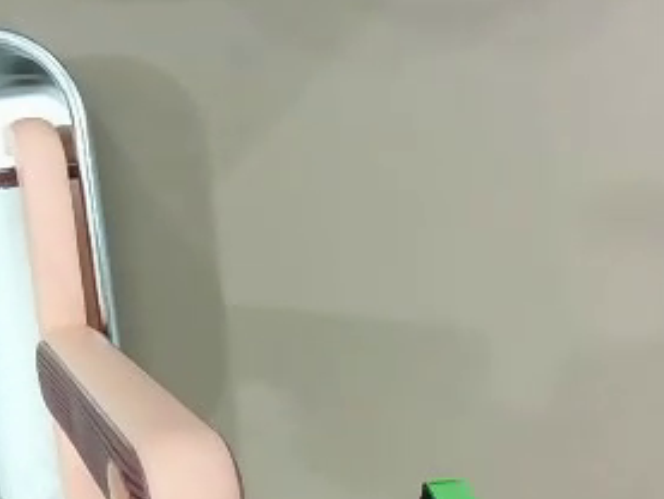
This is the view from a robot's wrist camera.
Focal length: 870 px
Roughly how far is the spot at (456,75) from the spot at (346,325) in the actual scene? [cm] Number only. 9
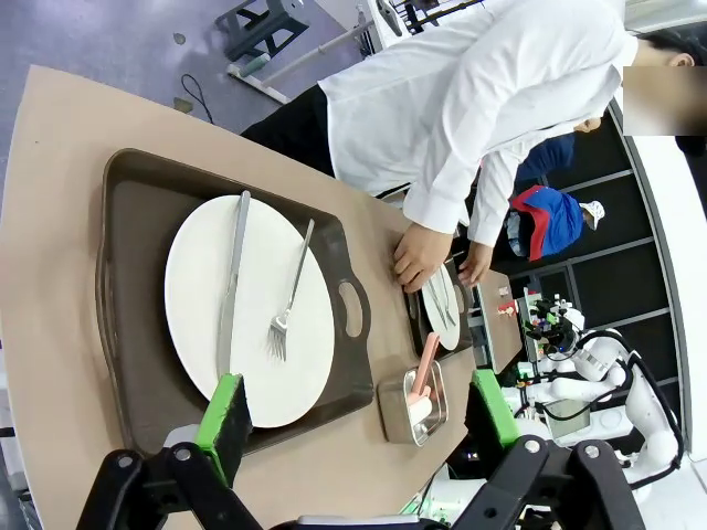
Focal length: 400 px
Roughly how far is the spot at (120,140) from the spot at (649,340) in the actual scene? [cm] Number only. 493
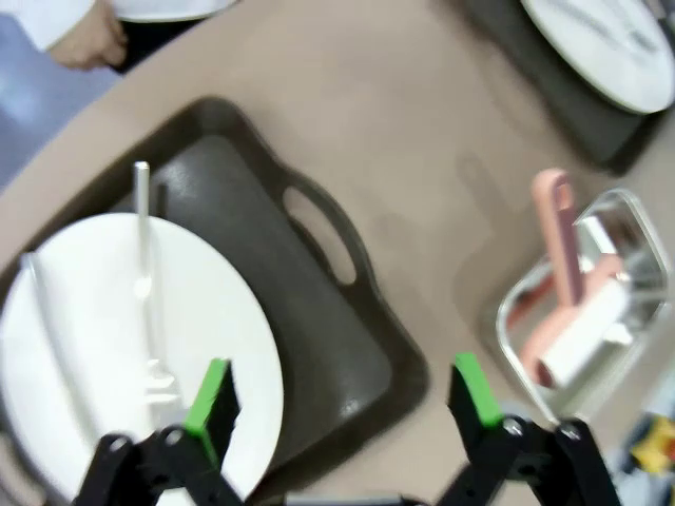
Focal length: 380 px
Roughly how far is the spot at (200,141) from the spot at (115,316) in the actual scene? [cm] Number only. 15
